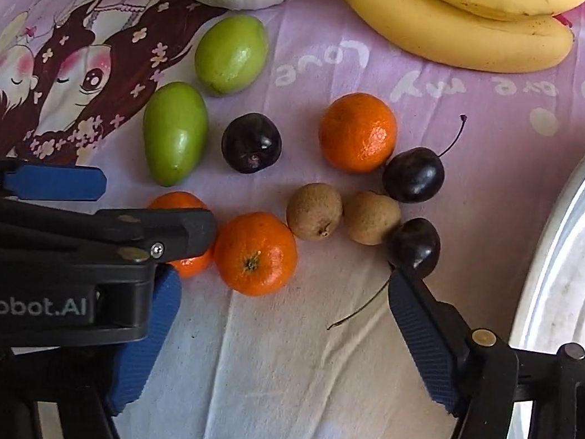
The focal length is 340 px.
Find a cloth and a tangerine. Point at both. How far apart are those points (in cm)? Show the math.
Cloth: pixel (264, 408), depth ~ 13.1 cm
Tangerine: pixel (357, 128), depth ~ 14.0 cm
Gap in the image plane ~ 13.3 cm
Depth gap = 14.0 - 13.1 = 0.9 cm
Distance = sqrt(gap in the image plane**2 + depth gap**2) = sqrt(13.3**2 + 0.9**2) = 13.3 cm
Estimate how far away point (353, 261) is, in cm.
14.7
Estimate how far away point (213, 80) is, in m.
0.17
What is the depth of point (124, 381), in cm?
6.6
